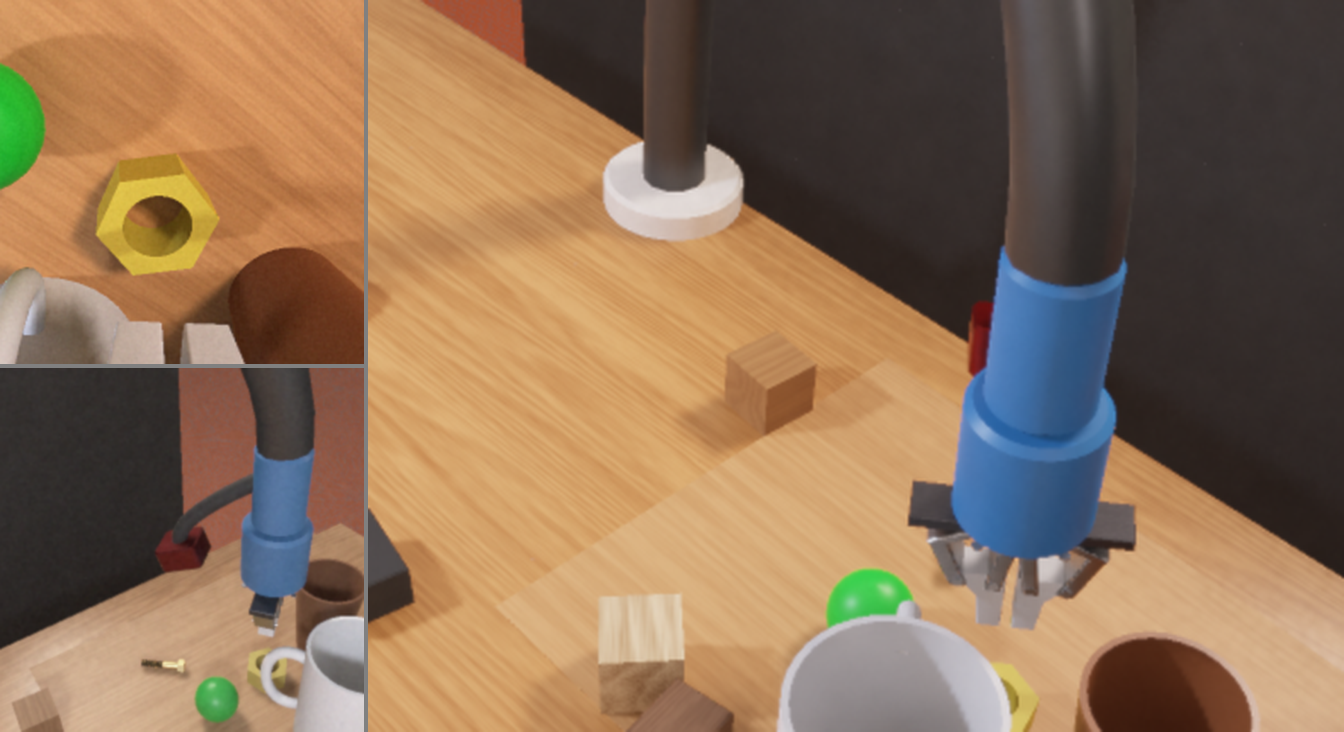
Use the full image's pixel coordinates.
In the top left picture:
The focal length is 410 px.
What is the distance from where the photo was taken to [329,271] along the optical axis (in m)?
0.171

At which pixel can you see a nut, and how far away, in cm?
(166, 238), 16.3 cm

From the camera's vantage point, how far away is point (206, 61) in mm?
147

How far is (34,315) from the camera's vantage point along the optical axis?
0.472 feet

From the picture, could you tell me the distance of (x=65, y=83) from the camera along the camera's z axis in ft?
0.463

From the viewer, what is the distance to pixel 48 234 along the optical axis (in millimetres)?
165
